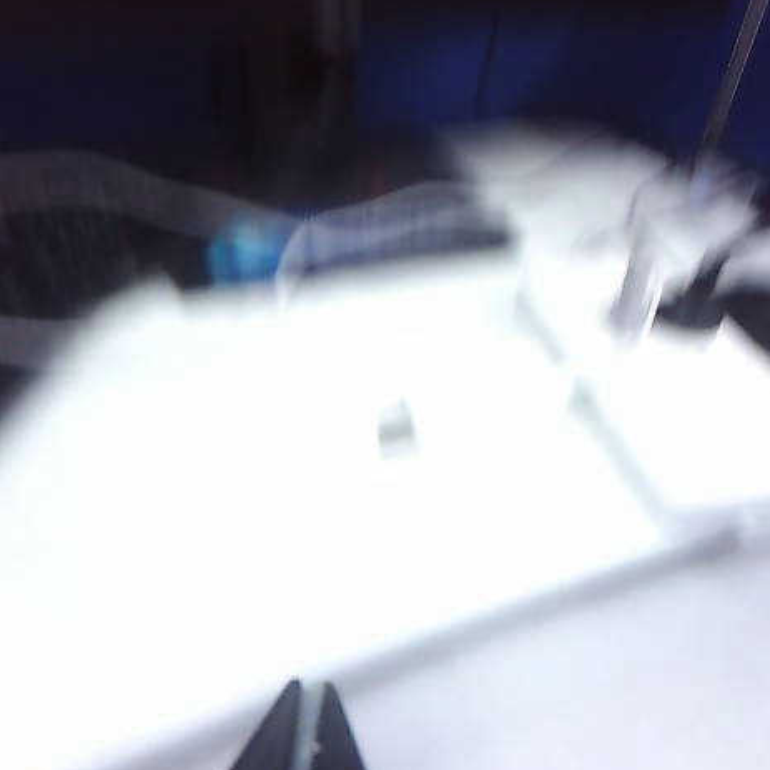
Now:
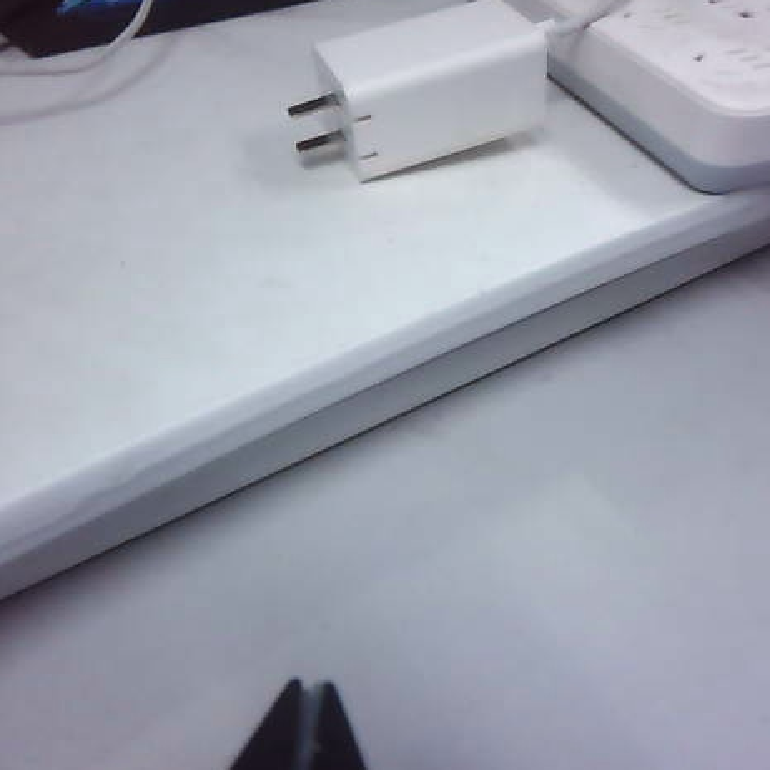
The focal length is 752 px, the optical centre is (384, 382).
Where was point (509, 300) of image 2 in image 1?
[518, 593]
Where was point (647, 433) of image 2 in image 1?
[606, 694]
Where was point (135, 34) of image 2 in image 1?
[264, 281]
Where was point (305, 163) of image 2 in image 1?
[383, 440]
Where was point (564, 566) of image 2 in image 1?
out of view
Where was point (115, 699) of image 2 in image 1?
out of view
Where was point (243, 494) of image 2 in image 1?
hidden
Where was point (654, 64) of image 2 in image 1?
[646, 418]
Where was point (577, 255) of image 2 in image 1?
[571, 562]
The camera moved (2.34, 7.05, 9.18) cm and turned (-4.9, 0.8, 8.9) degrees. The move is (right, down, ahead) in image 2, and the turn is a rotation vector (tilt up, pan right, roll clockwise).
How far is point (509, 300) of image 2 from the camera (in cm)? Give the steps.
Same point in image 1: (518, 593)
Lens distortion: small
Corrected for the turn = (518, 593) rotated by (4.9, -0.8, -8.9) degrees = (530, 503)
Shift in y = 503 - 300 = 203 px
Pixels from centre = 503 - 382 = 121 px
Depth = (focal length · move down - pixels from centre · move ahead) / shift = (752 · 7.05 - 121 · 9.18) / 203 = (5301.6 - 1110.78) / 203 = 4190.82 / 203 = 20.6 cm
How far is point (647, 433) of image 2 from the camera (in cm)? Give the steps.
Same point in image 1: (606, 694)
Lens distortion: small
Corrected for the turn = (606, 694) rotated by (4.9, -0.8, -8.9) degrees = (628, 585)
Shift in y = 585 - 433 = 152 px
Pixels from centre = 585 - 382 = 203 px
Depth = (focal length · move down - pixels from centre · move ahead) / shift = (752 · 7.05 - 203 · 9.18) / 152 = (5301.6 - 1863.54) / 152 = 3438.06 / 152 = 22.6 cm
